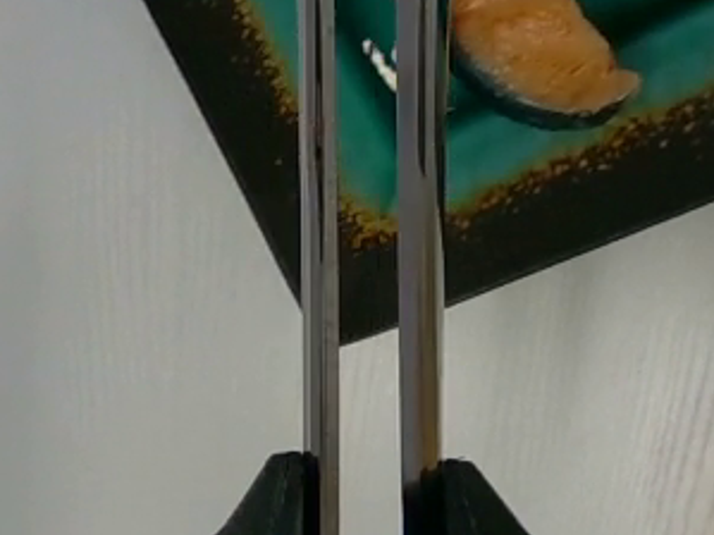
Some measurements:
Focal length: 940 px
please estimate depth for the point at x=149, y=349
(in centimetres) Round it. Roughly 32 cm.
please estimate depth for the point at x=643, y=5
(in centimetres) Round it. Roughly 23 cm.
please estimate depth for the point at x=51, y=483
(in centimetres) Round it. Roughly 36 cm.
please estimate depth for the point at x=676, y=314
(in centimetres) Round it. Roughly 25 cm.
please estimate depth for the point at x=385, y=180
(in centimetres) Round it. Roughly 26 cm.
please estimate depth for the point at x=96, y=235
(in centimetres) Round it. Roughly 32 cm.
